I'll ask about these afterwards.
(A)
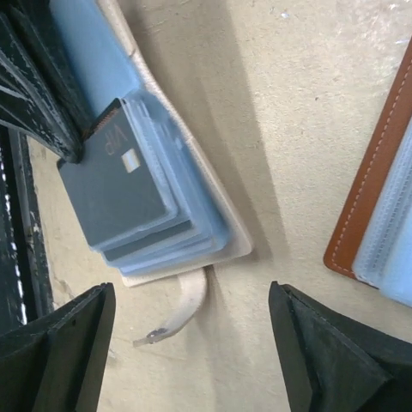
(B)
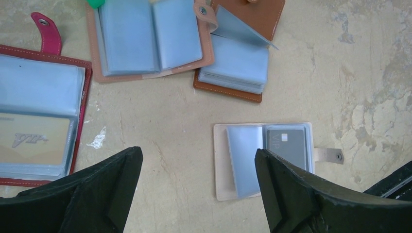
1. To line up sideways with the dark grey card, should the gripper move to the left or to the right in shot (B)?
Right.
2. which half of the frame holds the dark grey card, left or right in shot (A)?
Left.
